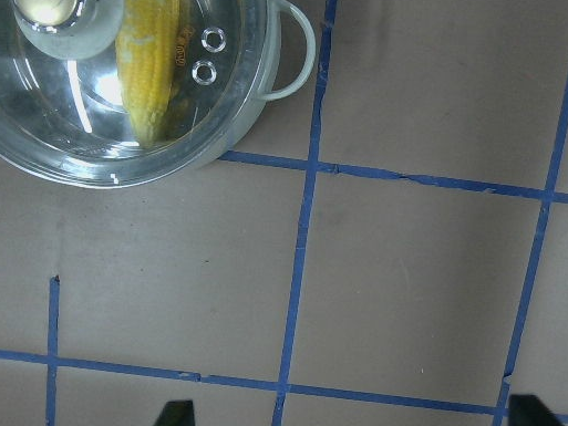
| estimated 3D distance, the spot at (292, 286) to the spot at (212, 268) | 8.4 centimetres |
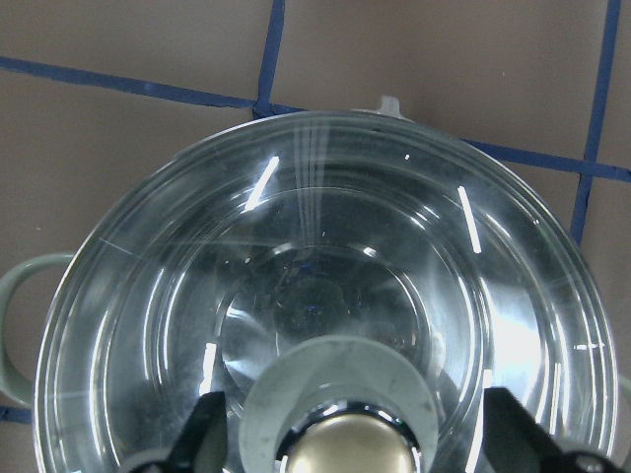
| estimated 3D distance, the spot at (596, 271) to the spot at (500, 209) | 18.5 centimetres |
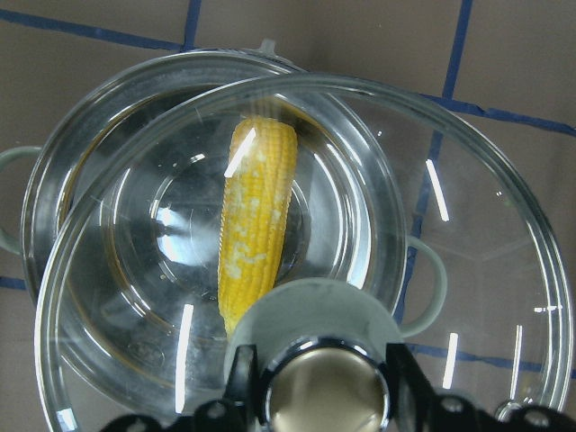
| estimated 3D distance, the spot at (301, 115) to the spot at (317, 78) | 9.2 centimetres |
